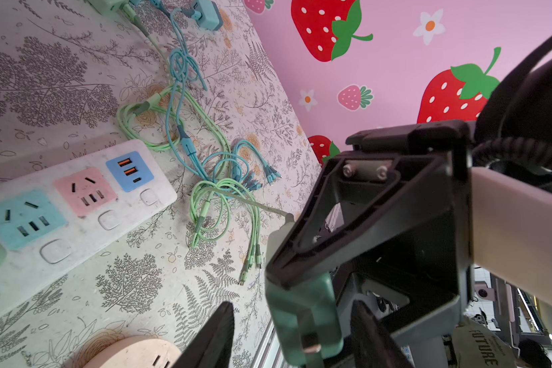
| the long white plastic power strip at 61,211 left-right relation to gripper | left |
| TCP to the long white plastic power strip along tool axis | 102 mm |
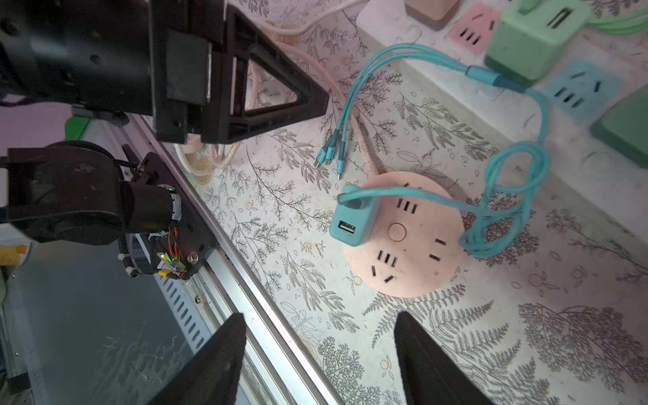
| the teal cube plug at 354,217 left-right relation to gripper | right |
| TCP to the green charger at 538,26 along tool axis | 100 mm |
